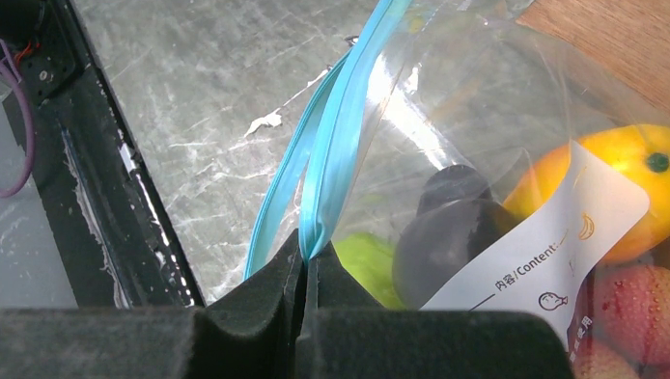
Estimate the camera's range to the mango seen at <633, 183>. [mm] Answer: 181 mm
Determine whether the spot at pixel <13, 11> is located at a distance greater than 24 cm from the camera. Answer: yes
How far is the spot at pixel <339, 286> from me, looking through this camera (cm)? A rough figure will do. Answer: 9 cm
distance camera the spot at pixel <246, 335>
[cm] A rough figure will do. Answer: 4 cm
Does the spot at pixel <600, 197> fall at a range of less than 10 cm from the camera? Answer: no
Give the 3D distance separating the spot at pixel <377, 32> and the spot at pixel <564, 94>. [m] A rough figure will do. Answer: 0.16 m
